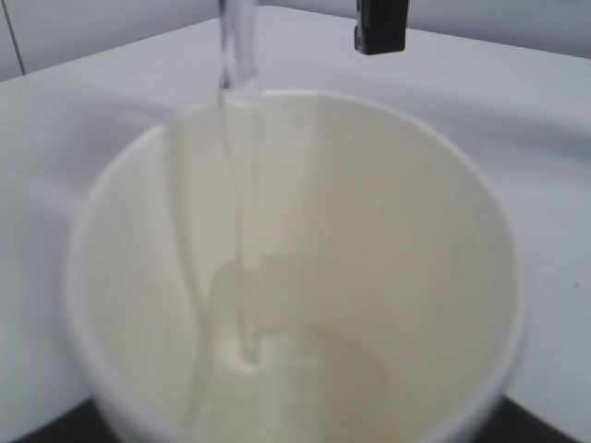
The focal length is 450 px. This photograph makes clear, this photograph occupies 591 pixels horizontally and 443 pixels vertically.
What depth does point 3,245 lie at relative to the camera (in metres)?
0.20

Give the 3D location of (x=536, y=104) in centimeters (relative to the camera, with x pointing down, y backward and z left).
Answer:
(-8.4, -38.0, -20.0)

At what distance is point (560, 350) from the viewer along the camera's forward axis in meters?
0.17

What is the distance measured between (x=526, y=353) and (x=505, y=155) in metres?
0.17

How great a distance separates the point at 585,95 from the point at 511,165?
185mm

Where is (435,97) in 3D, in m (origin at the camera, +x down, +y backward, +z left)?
(-0.092, -0.385, -0.118)

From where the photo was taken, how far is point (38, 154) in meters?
0.27

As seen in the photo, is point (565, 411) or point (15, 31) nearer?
point (565, 411)

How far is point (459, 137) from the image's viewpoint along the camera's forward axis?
320 mm

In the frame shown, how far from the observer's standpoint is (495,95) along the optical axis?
0.39 metres

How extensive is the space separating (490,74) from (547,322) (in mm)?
330

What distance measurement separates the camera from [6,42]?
36.6cm

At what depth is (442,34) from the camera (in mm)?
577

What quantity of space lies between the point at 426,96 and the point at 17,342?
0.34 meters

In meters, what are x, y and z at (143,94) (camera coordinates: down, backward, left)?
(-0.087, -0.354, 0.118)

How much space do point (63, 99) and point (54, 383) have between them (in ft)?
0.83

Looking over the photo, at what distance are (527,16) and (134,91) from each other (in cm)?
45.6

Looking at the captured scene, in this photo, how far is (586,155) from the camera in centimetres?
30.5

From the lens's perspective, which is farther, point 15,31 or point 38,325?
point 15,31

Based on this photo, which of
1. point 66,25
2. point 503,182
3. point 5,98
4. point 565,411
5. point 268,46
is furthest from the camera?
point 268,46

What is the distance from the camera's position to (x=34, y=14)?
378 mm

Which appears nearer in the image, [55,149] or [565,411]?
[565,411]

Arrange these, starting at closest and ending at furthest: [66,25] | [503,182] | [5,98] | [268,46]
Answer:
[503,182] < [5,98] < [66,25] < [268,46]
